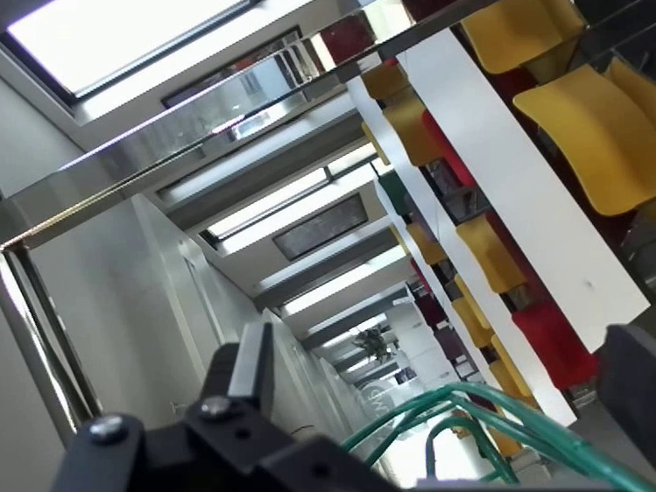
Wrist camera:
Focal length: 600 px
In this image, the depth of the spot at pixel column 519, row 284 is roughly 3.3 m.
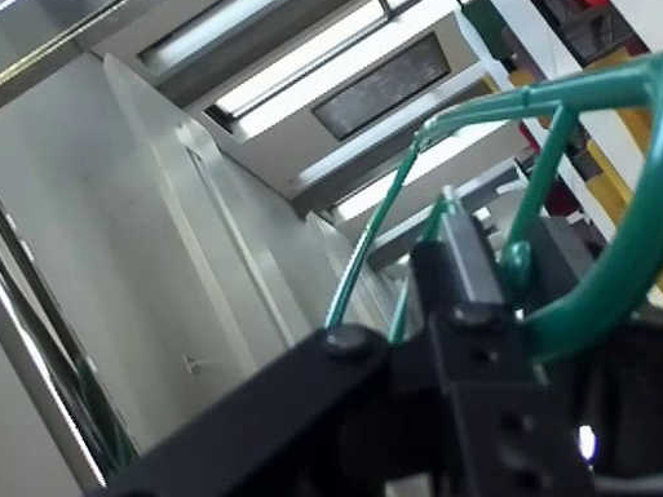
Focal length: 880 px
In this image, the depth of the spot at pixel column 449, row 20 is roughly 7.1 m.
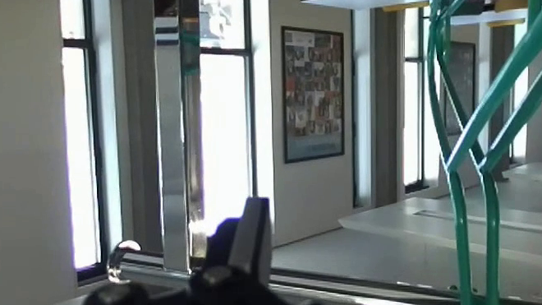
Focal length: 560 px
In this image, the depth of the spot at pixel column 282, row 117 is roughly 5.1 m.
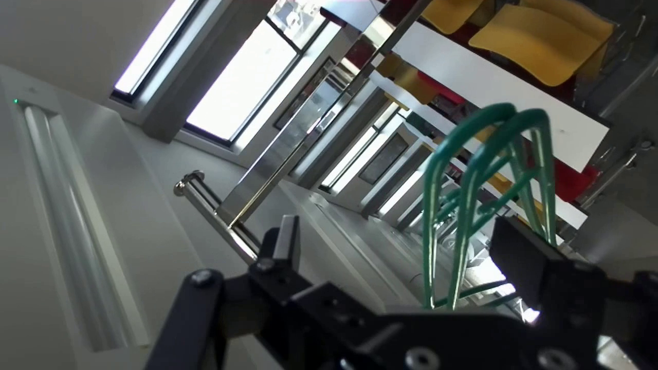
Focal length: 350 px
In this image, the depth of the spot at pixel column 291, row 195 is roughly 4.2 m.
